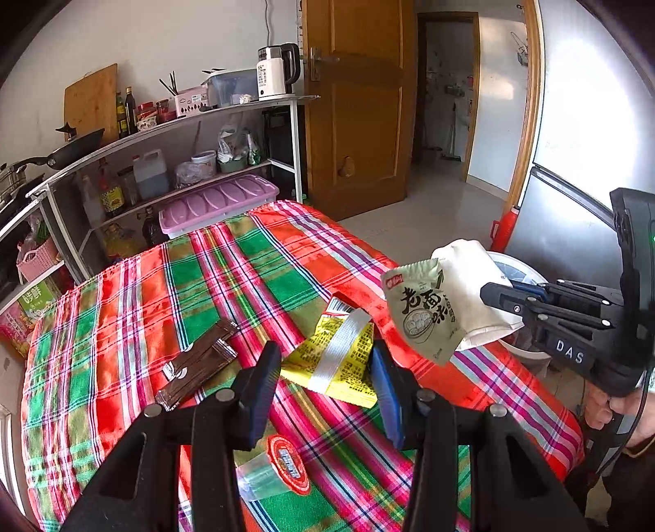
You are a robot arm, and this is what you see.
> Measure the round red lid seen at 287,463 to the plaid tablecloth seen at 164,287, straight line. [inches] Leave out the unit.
11
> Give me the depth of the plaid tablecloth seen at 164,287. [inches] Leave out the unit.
11
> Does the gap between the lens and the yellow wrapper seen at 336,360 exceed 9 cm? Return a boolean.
True
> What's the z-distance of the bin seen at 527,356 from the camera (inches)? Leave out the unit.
10
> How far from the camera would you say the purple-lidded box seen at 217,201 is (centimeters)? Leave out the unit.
98
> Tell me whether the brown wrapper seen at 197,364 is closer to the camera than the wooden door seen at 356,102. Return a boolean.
True
